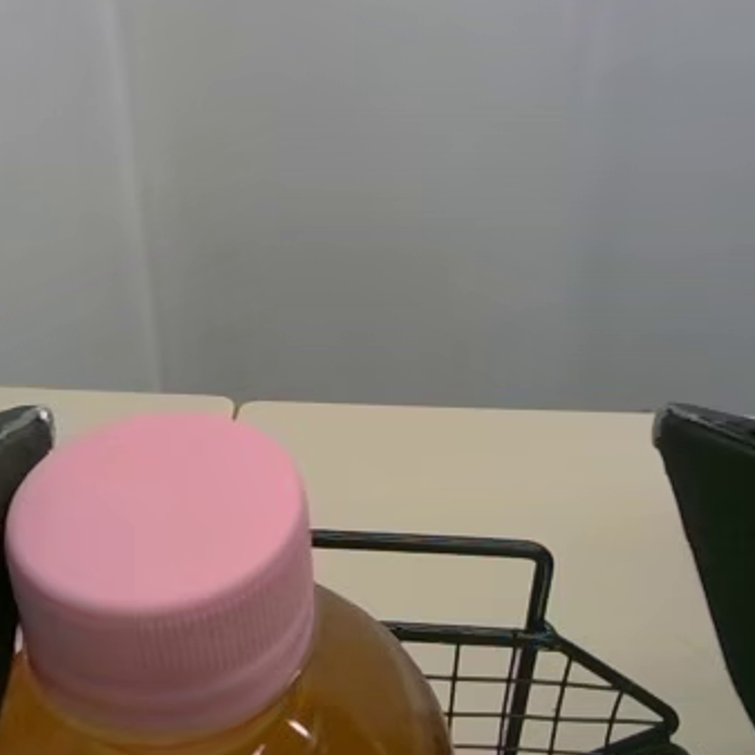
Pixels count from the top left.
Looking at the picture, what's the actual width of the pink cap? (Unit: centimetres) The true width of the pink cap is 2.6 cm.
